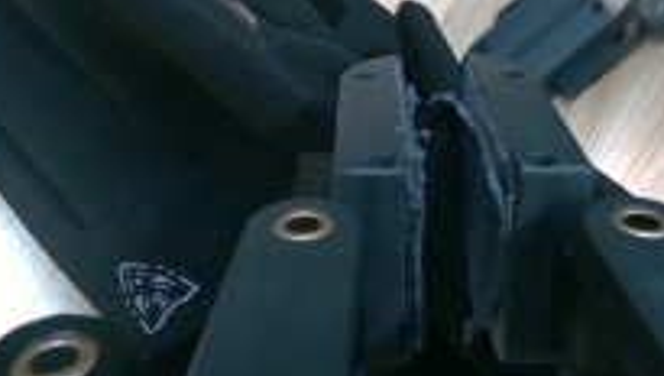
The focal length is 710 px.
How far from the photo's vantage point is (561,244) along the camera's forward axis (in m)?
0.080

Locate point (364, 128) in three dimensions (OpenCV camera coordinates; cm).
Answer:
(0.4, -0.8, 9.1)

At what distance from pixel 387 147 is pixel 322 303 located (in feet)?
0.088

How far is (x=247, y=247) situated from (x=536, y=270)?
3.4 centimetres

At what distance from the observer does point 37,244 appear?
0.516 feet

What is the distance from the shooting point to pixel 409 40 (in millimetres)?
184

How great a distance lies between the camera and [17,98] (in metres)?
0.155

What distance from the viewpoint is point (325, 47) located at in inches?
6.88

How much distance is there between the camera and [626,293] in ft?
0.206

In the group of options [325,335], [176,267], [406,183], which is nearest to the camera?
[325,335]

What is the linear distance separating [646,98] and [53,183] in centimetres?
17.2

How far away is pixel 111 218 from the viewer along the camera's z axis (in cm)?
14.4

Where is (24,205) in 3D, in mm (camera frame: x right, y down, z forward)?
(-65, 3, 154)

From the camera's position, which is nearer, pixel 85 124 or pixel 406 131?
pixel 406 131

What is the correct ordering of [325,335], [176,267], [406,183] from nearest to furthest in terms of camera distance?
1. [325,335]
2. [406,183]
3. [176,267]

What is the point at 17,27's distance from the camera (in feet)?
0.530

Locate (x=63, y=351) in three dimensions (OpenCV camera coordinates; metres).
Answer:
(-0.023, 0.014, 0.065)

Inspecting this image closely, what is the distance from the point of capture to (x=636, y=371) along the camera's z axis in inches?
2.36

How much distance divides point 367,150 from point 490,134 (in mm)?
17

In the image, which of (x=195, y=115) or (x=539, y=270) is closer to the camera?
(x=539, y=270)

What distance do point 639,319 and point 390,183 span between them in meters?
0.032

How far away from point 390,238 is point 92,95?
9.8 cm

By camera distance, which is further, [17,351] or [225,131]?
[225,131]
